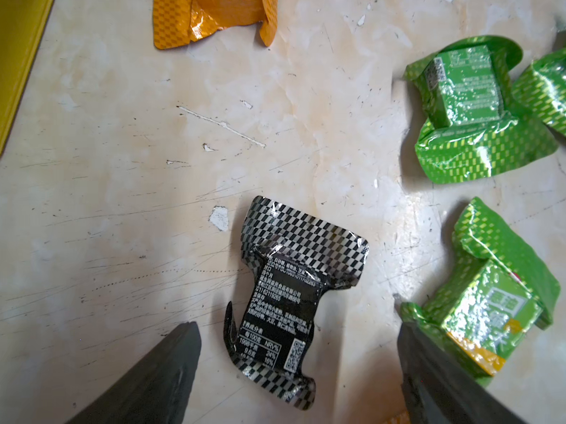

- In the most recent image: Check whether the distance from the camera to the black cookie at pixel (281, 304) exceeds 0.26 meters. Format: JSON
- {"answer": false}
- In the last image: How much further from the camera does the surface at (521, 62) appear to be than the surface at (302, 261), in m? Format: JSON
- {"answer_m": 0.021}
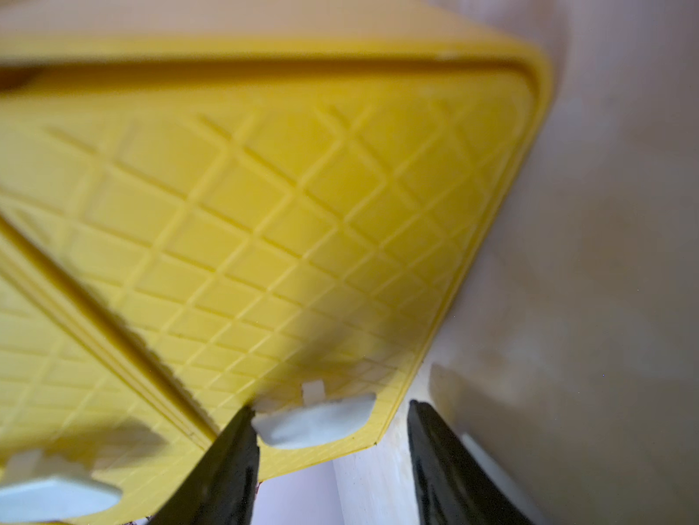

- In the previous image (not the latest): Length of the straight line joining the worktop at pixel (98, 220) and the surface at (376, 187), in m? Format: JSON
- {"answer_m": 0.161}
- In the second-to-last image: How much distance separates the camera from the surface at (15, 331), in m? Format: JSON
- {"answer_m": 0.136}
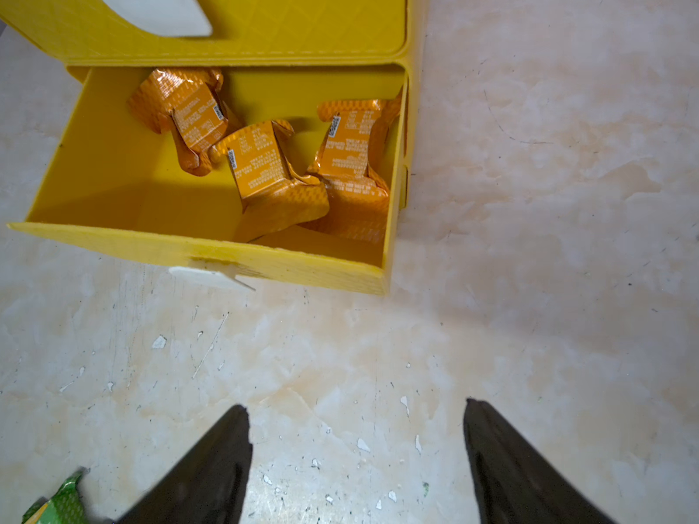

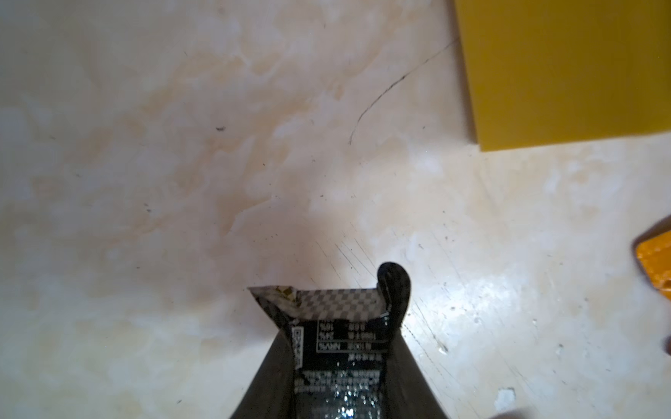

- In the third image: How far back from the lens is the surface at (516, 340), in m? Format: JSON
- {"answer_m": 0.225}
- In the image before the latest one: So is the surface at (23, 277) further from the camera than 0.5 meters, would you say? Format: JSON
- {"answer": false}
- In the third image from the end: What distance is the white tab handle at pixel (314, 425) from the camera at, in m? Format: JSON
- {"answer_m": 0.087}
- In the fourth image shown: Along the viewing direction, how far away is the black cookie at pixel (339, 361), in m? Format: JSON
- {"answer_m": 0.071}
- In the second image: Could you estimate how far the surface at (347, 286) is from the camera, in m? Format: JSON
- {"answer_m": 0.063}
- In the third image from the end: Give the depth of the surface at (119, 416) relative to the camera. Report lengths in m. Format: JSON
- {"answer_m": 0.071}
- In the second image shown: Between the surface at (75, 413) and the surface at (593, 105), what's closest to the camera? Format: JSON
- {"answer": "surface at (593, 105)"}
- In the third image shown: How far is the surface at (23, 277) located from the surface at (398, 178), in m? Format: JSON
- {"answer_m": 0.420}
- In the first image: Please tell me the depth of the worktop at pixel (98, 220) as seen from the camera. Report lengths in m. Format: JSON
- {"answer_m": 0.140}
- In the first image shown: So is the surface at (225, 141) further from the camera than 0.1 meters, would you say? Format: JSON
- {"answer": true}
